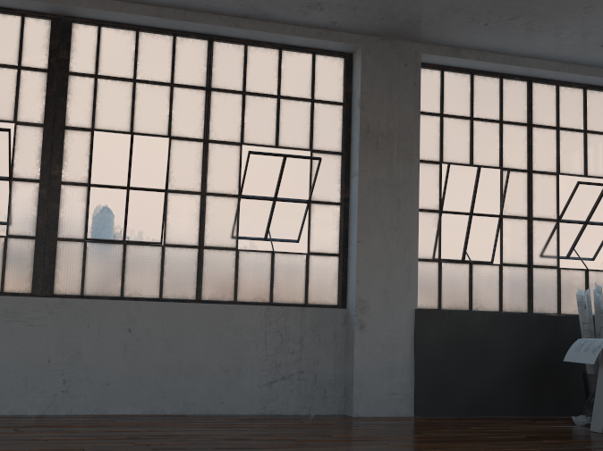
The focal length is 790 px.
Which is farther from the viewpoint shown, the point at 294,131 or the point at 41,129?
the point at 294,131

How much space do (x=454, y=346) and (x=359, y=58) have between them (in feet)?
8.64

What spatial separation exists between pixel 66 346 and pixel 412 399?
2.84 metres

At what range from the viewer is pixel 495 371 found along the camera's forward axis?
6850mm

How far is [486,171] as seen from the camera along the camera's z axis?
23.6 ft

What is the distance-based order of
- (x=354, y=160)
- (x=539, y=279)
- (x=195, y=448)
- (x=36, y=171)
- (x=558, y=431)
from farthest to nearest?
(x=539, y=279) → (x=354, y=160) → (x=36, y=171) → (x=558, y=431) → (x=195, y=448)

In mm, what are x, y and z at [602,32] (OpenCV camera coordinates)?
(2535, -1627, 6651)

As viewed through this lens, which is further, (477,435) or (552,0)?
(552,0)

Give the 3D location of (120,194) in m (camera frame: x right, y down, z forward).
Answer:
(-1.47, -0.25, 6.47)

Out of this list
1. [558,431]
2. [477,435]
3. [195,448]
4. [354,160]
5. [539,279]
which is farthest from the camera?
[539,279]

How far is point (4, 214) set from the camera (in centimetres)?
644

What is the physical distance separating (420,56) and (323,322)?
2.50 meters

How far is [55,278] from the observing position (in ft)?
20.5

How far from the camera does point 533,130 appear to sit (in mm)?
7547

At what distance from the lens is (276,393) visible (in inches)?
257

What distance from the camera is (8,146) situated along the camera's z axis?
19.9 ft

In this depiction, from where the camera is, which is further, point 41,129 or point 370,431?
point 41,129

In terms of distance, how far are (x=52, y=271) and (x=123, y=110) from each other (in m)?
1.43

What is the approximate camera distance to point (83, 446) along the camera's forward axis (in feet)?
15.0

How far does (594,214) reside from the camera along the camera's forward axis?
24.7 feet

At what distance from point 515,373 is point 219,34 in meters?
3.89

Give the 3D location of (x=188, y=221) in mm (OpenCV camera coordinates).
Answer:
(-934, -36, 6567)

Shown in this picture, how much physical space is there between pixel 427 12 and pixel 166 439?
3847mm
